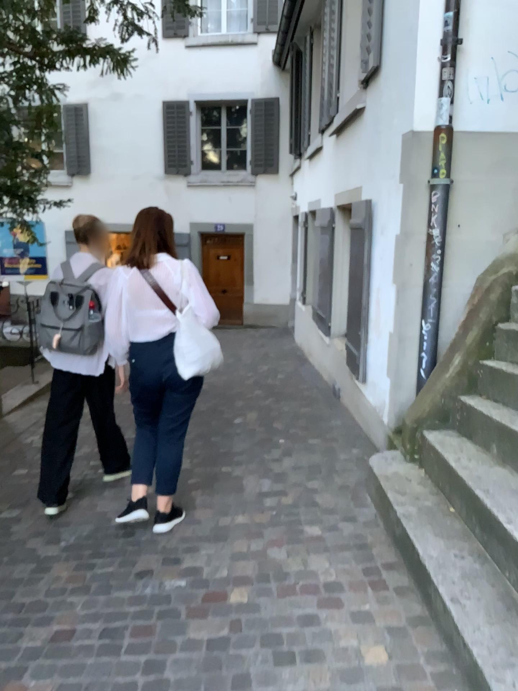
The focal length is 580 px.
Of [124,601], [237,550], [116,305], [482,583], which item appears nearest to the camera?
[482,583]

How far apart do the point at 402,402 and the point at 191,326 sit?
5.81 ft

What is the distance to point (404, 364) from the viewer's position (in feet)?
12.7

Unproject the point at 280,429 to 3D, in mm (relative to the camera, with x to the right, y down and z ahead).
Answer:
(188, 756, 4801)

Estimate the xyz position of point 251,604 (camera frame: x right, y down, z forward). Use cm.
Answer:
(-3, 110, 239)

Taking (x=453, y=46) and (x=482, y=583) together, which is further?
(x=453, y=46)

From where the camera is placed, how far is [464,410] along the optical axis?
10.9 feet

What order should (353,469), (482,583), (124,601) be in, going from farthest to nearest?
(353,469), (124,601), (482,583)

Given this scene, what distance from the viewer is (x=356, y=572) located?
260 cm

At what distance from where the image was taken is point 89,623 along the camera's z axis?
7.58 feet

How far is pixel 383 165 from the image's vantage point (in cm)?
403

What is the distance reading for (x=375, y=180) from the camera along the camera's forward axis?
14.0 ft

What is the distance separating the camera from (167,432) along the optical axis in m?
3.04

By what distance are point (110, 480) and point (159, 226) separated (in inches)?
72.4

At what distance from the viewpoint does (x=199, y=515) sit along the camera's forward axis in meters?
3.23

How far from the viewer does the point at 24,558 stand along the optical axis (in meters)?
2.83

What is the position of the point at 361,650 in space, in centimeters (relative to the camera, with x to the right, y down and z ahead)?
(37, 113, 209)

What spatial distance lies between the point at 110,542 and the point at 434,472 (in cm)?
173

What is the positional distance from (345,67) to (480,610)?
171 inches

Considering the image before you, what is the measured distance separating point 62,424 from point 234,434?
5.58 ft

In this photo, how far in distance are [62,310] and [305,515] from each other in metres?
1.74

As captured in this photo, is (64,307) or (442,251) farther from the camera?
(442,251)

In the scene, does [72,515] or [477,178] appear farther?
[477,178]
